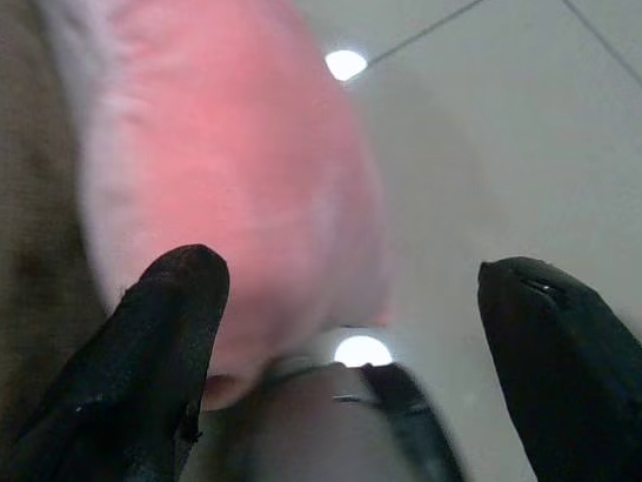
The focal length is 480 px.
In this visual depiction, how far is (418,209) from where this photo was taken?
0.529 m

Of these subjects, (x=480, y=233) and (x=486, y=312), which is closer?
(x=486, y=312)

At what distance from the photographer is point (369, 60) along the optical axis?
574mm

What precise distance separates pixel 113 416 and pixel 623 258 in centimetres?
58.1

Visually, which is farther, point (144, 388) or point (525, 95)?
point (525, 95)

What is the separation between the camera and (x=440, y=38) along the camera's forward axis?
1.916 feet

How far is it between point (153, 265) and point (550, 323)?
6.9 centimetres

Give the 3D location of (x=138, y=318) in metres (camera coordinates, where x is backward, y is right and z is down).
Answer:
(-0.071, -0.027, 0.011)

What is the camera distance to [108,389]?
60 mm

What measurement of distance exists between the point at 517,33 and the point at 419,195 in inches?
9.86

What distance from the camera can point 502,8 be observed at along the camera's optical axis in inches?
23.51

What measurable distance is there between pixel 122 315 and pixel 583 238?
1.817 feet

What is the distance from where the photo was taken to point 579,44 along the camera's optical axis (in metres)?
0.587

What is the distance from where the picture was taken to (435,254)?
518 mm

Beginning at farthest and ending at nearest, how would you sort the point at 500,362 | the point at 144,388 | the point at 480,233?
1. the point at 480,233
2. the point at 500,362
3. the point at 144,388

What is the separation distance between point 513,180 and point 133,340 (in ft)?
1.766

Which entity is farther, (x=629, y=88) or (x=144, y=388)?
(x=629, y=88)

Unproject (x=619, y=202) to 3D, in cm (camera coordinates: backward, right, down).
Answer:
(-53.6, 33.1, -4.2)

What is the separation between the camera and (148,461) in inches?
2.62

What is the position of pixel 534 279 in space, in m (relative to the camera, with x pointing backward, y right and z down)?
(-0.083, 0.037, 0.007)

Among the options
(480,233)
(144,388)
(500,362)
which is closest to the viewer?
(144,388)

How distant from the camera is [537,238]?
0.525m
